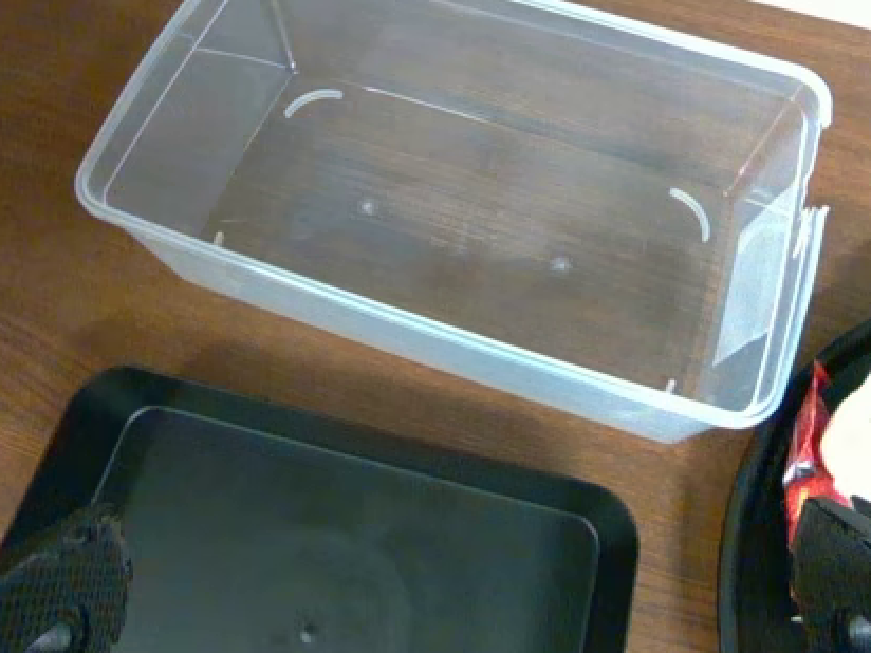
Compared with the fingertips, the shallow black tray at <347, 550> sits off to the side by 56 millimetres left.
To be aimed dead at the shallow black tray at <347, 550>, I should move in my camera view down.
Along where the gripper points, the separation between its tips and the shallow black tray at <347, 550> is 172 millimetres.
